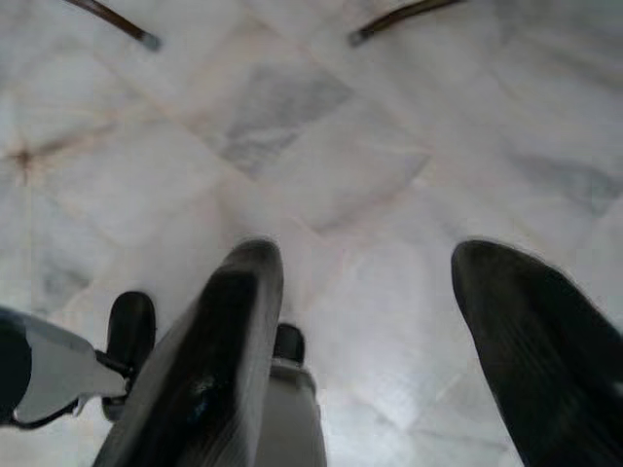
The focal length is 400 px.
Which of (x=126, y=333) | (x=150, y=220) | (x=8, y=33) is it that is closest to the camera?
(x=126, y=333)

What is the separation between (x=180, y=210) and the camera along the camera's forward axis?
67.6cm

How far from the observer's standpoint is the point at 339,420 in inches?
23.88

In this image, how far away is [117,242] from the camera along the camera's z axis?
0.667 meters

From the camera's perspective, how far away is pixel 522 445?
0.232ft

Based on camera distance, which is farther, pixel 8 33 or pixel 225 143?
pixel 8 33

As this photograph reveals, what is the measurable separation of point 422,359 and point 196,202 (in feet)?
1.491

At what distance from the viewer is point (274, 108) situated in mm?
709

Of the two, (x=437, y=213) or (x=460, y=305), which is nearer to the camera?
(x=460, y=305)

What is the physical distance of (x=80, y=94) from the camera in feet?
2.449

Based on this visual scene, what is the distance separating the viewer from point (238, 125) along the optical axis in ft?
2.309

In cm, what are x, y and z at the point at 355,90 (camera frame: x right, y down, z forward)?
(7.8, -25.5, 72.0)

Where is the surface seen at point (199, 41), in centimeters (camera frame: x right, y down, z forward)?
(-22.1, -36.5, 75.7)

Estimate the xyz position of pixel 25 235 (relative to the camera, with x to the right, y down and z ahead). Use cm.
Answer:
(-49.3, 1.0, 67.2)

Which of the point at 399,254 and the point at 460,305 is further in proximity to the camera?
the point at 399,254

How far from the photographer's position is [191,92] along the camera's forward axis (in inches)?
28.51

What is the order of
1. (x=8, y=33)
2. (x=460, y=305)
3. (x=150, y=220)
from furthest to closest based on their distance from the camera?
(x=8, y=33) → (x=150, y=220) → (x=460, y=305)

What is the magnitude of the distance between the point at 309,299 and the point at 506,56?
679mm

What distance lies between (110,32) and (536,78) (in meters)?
0.893

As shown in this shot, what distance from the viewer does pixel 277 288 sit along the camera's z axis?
9.5cm

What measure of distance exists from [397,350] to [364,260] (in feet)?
0.499

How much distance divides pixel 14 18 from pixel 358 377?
988 millimetres

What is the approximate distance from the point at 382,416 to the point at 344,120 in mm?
497
